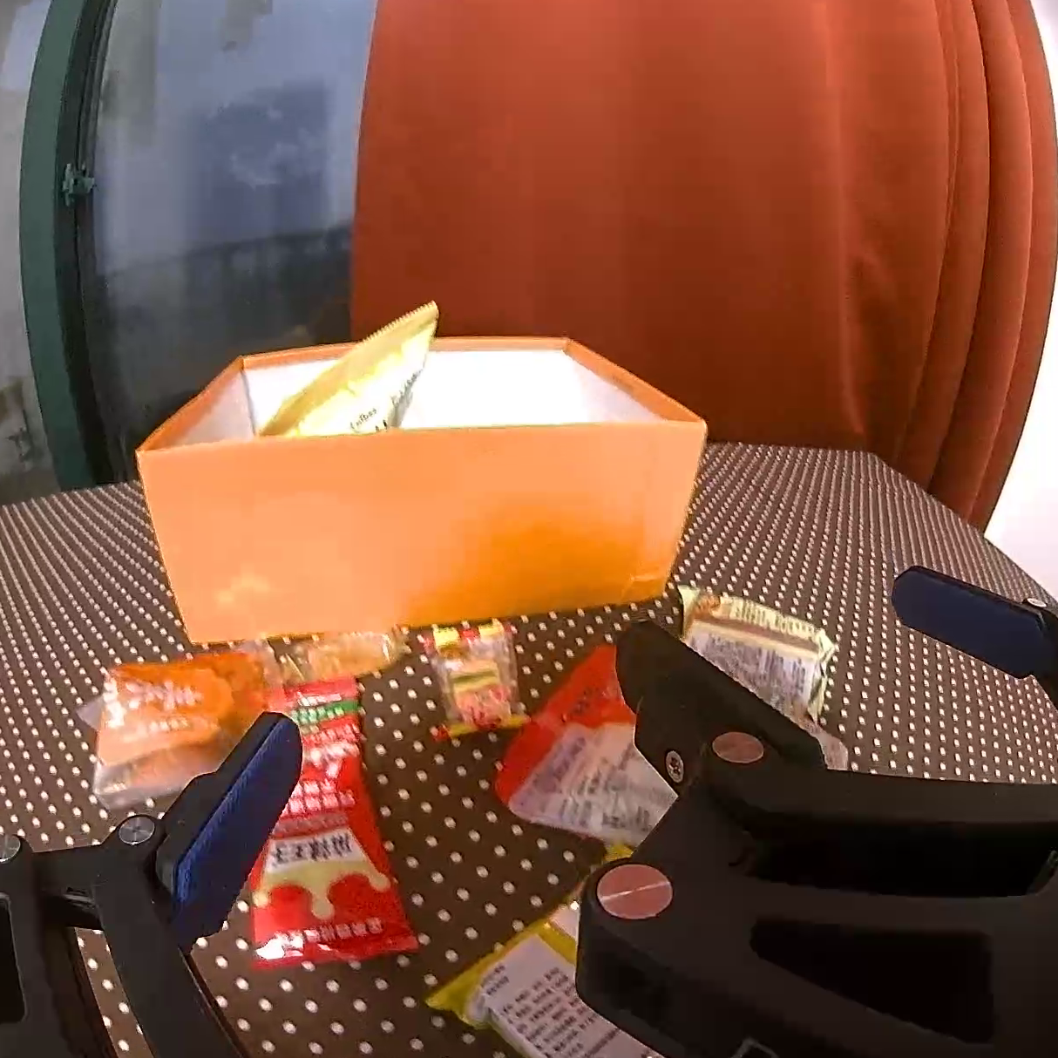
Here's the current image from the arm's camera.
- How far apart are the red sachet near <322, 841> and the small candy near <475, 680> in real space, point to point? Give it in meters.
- 0.094 m.
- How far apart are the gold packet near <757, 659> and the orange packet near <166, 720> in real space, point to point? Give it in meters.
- 0.254 m.
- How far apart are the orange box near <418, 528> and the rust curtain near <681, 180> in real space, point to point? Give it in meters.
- 0.415 m.
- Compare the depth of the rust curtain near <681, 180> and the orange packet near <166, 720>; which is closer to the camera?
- The orange packet.
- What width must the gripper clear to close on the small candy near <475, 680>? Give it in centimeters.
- 3.3 cm.
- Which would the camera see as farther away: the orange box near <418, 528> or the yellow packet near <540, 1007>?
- The orange box.
